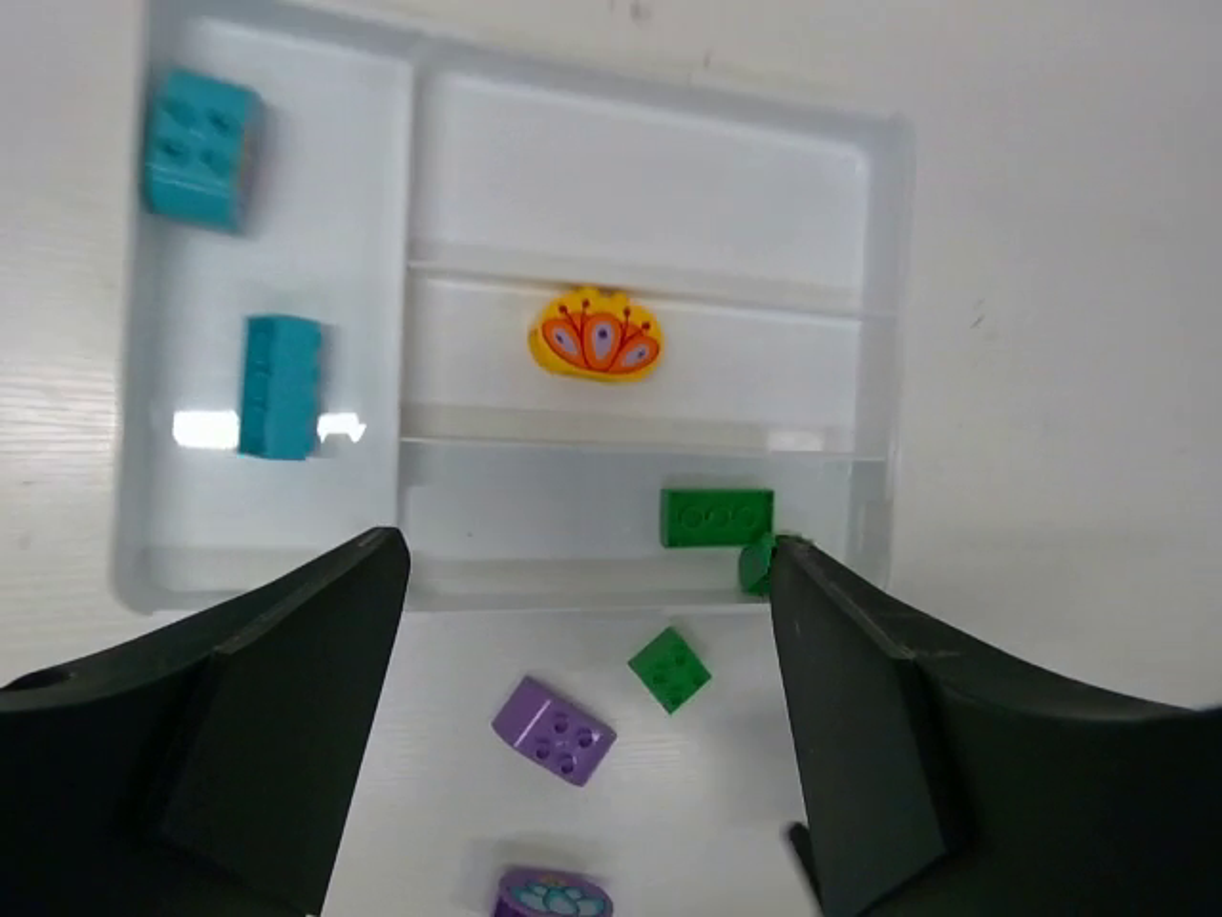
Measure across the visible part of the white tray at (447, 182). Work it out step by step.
True span ~ 38.3 cm
Opposite edges: (132, 301), (897, 344)
Span in pixels = sqrt((897 - 132)**2 + (344 - 301)**2) = 766 px
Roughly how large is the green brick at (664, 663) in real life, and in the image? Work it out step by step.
True span ~ 3.5 cm
Opposite edges: (649, 645), (691, 695)
Span in pixels = sqrt((691 - 649)**2 + (695 - 645)**2) = 65 px
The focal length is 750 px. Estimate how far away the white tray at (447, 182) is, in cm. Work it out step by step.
Distance from the camera = focal length * true span / span in pixels = 750 * 38.3 / 766 = 37.5 cm
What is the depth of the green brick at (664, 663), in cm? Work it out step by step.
Distance from the camera = focal length * true span / span in pixels = 750 * 3.5 / 65 = 40.4 cm
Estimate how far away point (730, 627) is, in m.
0.431
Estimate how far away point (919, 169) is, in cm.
44.8
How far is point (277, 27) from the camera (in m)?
0.338
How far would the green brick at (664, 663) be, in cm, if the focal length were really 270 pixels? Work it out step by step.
Distance from the camera = focal length * true span / span in pixels = 270 * 3.5 / 65 = 14.5 cm
